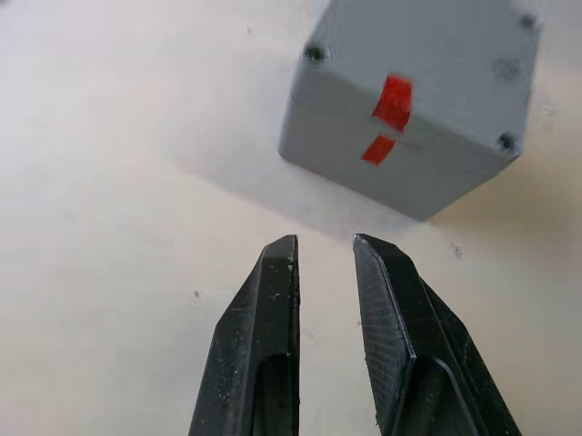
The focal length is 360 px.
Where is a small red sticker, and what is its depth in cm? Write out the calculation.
Position in the image: (395, 104)
Endpoints: (388, 124), (406, 78)
Apparent span = √((406 − 388)² + (124 − 78)²) = 49 px
Physical span ≈ 1.5 cm
Distance from the camera = focal length × physical span ÷ apparent span = 360 × 1.5 ÷ 49 = 11.0 cm
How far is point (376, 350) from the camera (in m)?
0.075
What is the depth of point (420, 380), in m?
0.060
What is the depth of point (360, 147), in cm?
13.2
